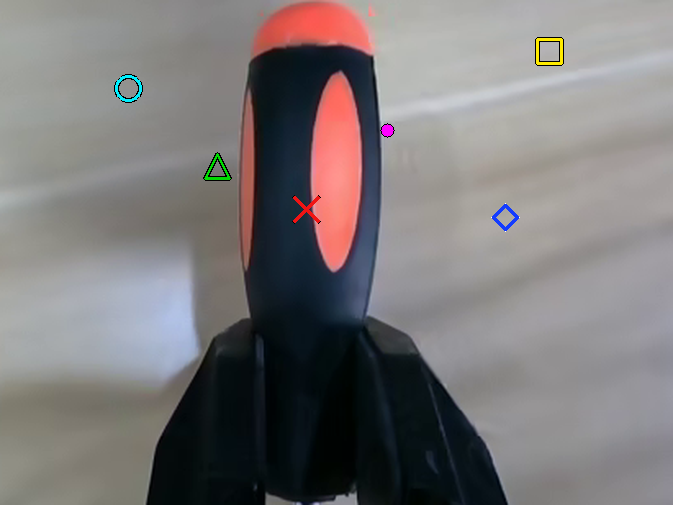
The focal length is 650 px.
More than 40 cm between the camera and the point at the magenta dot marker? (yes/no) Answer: no
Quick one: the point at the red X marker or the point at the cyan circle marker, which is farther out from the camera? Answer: the point at the cyan circle marker
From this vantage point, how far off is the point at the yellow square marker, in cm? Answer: approx. 20.5 cm
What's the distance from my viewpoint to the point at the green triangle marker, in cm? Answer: approx. 16.9 cm
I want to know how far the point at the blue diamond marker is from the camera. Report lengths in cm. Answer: approx. 18.7 cm
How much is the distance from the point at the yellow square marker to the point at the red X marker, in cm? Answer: approx. 12.3 cm
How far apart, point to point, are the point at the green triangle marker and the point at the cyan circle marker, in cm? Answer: approx. 3.1 cm
